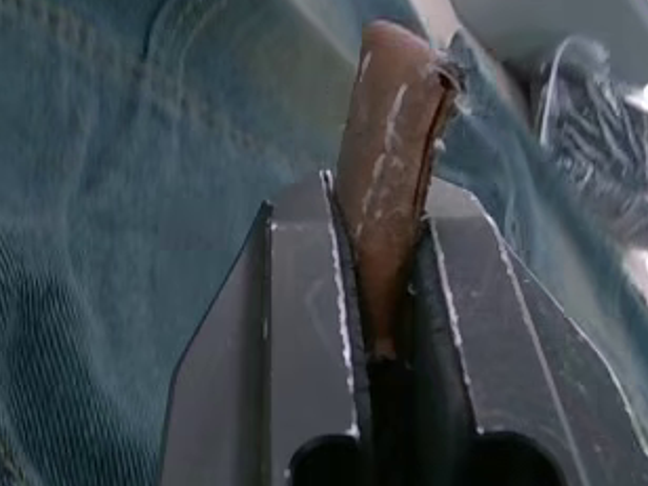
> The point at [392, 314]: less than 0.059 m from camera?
No
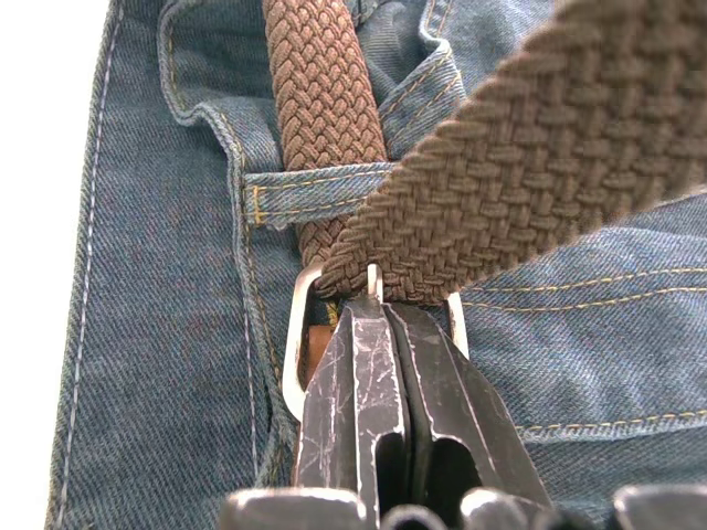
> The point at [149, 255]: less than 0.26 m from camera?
Yes
